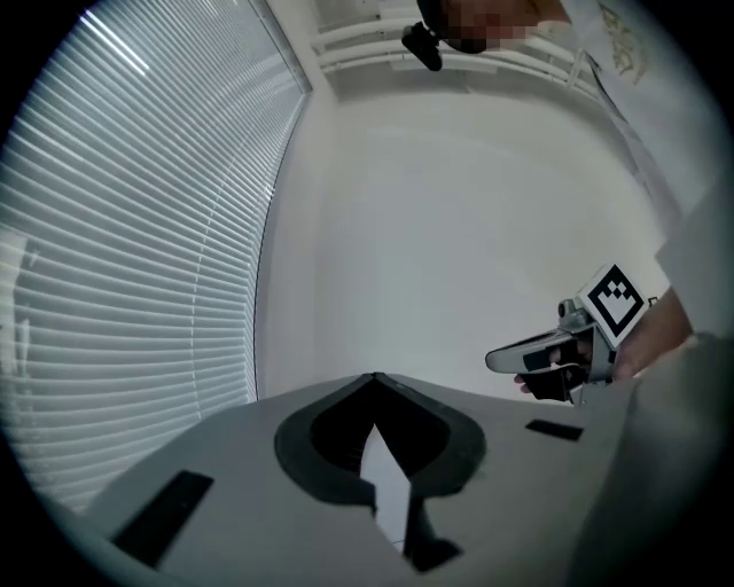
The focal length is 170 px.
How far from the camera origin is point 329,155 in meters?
0.83

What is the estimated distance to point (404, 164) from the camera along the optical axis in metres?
0.71

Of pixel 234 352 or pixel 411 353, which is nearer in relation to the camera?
pixel 234 352

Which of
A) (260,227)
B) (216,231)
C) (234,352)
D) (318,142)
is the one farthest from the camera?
(318,142)

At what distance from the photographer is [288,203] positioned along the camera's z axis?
0.55 metres

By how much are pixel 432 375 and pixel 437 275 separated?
0.36 meters

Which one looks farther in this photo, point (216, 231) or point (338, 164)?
point (338, 164)

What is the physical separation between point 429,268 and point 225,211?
25.93 inches

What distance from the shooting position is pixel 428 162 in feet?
2.26

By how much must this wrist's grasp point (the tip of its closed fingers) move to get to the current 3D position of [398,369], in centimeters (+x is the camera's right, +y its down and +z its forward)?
(10.0, 22.5, 47.3)

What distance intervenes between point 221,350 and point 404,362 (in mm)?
551

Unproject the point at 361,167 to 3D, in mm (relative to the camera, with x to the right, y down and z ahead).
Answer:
(-33, -625, 761)

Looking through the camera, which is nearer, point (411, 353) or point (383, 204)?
point (411, 353)

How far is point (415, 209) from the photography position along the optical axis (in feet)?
2.18

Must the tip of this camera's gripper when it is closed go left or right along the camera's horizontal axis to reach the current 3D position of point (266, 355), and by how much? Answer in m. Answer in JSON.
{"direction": "left", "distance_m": 0.294}

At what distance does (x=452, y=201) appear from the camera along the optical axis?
2.084ft

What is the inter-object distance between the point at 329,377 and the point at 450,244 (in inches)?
27.39

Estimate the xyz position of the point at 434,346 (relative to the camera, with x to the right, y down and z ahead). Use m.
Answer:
(0.230, 0.193, 0.570)

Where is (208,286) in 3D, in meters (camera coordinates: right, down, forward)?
(-0.361, -0.013, 0.309)

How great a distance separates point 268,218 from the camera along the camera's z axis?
46.9 cm

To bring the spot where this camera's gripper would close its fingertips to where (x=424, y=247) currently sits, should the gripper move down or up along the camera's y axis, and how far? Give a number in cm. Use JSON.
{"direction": "up", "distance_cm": 22.6}

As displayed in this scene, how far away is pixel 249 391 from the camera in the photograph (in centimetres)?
37.5

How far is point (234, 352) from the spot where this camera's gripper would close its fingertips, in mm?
438

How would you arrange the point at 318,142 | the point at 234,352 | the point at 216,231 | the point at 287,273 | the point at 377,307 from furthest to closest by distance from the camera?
the point at 318,142, the point at 377,307, the point at 287,273, the point at 234,352, the point at 216,231

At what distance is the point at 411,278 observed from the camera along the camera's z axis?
2.054ft

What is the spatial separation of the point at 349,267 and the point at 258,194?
0.41m

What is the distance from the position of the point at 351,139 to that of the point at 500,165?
2.698 ft
